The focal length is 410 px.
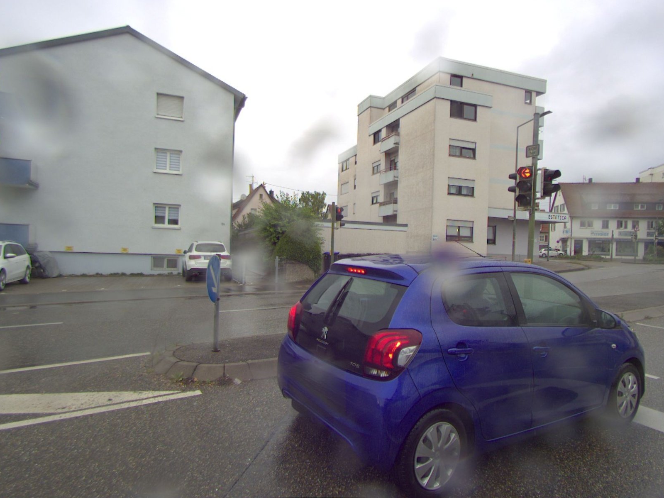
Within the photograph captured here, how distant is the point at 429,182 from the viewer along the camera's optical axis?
99.2 feet

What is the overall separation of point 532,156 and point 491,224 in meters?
27.4

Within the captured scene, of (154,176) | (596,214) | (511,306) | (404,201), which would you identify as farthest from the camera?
(596,214)

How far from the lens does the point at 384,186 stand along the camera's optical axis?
122ft

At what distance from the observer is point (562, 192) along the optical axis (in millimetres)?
72700

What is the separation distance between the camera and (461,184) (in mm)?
31611

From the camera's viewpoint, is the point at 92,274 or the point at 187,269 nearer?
the point at 187,269

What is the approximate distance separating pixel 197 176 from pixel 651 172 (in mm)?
86239

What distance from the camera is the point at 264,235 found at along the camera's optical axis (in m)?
18.5

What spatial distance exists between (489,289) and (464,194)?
29.7 meters

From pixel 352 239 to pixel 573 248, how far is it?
70.0 metres

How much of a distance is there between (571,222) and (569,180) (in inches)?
358

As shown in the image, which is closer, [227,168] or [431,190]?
[227,168]

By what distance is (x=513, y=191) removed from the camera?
8897mm

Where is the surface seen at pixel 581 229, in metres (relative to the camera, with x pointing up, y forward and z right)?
(3.08, 69.59, 41.66)

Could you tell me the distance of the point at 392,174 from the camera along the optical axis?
3469cm

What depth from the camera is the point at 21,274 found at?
14.0 meters

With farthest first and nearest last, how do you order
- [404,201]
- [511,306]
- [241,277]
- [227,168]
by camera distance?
[404,201] > [227,168] > [241,277] > [511,306]

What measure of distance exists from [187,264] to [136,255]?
17.1ft

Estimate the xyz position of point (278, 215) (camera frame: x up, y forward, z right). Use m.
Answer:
(1.47, 18.69, -2.47)

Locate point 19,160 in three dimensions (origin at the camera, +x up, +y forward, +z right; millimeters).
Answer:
(3613, 16948, -13226)

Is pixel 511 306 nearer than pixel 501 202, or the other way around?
pixel 511 306

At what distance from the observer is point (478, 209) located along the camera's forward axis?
31.7 metres
